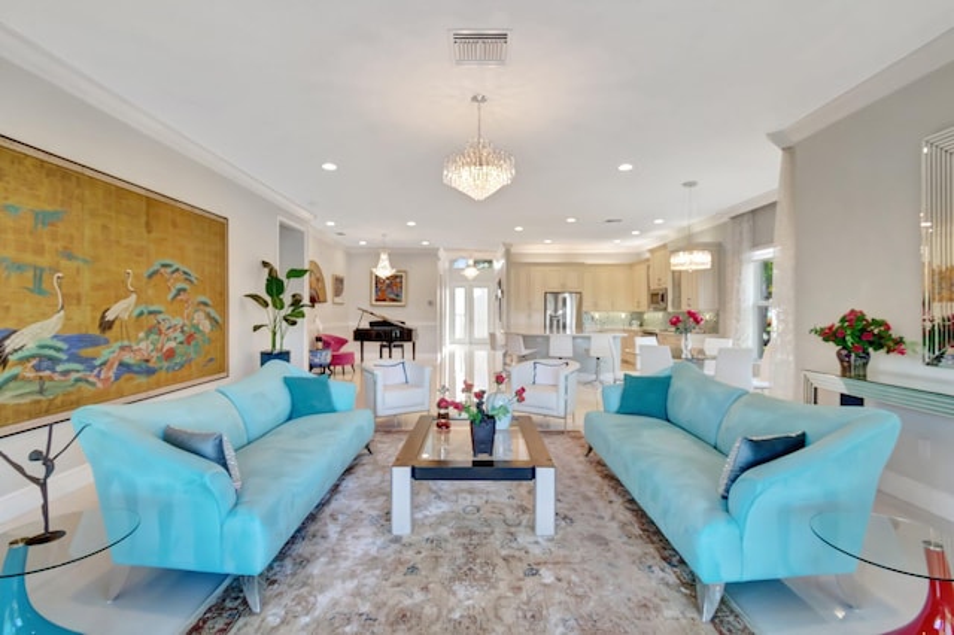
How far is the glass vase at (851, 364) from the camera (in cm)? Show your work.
Edge pixels: (836, 353), (870, 359)
Physical size ≈ 25.6 cm
Size in pixels = sqrt((870 - 836)^2 + (359 - 353)^2) = 35 px
Focal length ≈ 450 px
Depth = focal length * physical size / size in pixels = 450 * 25.6 / 35 = 329.1 cm
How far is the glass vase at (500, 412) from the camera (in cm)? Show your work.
Edge pixels: (499, 391), (499, 430)
Physical size ≈ 26.9 cm
Size in pixels = 430 - 391 = 39 px
Depth = focal length * physical size / size in pixels = 450 * 26.9 / 39 = 310.4 cm
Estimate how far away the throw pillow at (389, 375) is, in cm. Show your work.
Edge pixels: (376, 369), (406, 369)
Physical size ≈ 35.2 cm
Size in pixels = 406 - 376 = 30 px
Depth = focal length * physical size / size in pixels = 450 * 35.2 / 30 = 528.0 cm
